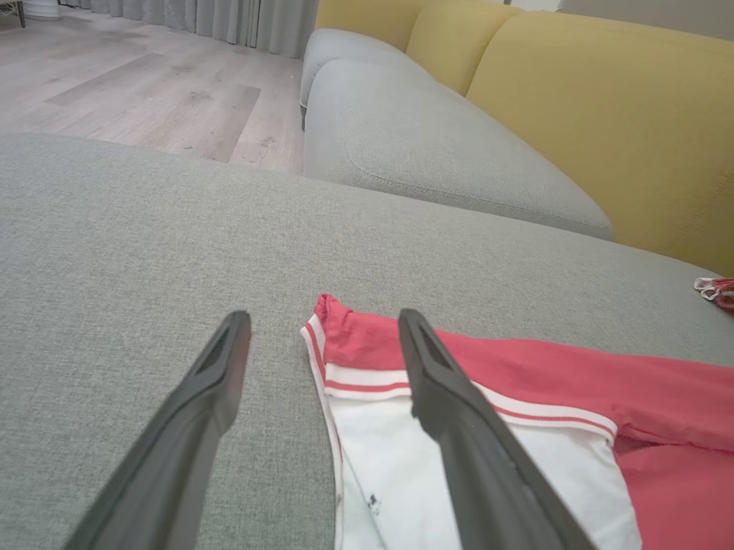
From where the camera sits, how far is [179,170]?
35.3 cm

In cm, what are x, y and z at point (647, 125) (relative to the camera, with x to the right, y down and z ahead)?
(55.3, -29.6, 79.6)

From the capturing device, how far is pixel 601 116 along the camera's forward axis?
2.996ft

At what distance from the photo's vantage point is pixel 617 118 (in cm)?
86.7

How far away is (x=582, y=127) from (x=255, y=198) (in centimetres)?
91.7

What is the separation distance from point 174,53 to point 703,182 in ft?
9.169

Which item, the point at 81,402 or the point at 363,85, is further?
the point at 363,85

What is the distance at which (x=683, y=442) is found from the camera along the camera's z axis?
0.236 m

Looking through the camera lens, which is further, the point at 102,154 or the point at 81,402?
the point at 102,154

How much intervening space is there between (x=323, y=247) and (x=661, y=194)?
0.740 m

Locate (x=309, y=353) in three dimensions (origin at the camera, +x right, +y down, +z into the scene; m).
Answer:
(-0.034, 0.046, 0.214)

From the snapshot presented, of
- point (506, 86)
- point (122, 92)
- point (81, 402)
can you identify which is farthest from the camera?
point (122, 92)

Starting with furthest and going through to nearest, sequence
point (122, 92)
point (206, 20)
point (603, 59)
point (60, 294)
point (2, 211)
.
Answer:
point (206, 20) > point (122, 92) > point (603, 59) > point (2, 211) > point (60, 294)

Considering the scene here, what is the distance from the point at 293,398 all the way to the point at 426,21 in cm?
263.0

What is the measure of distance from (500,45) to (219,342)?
1651 millimetres

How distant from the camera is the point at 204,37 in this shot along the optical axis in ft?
9.913

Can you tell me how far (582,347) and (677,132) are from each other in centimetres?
68.0

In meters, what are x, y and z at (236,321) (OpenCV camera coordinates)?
(-0.034, 0.012, 0.094)

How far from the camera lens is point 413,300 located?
27.9 cm

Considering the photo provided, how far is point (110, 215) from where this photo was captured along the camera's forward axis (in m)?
0.263

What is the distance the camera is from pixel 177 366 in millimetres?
183

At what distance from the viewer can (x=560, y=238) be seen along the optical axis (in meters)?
0.480
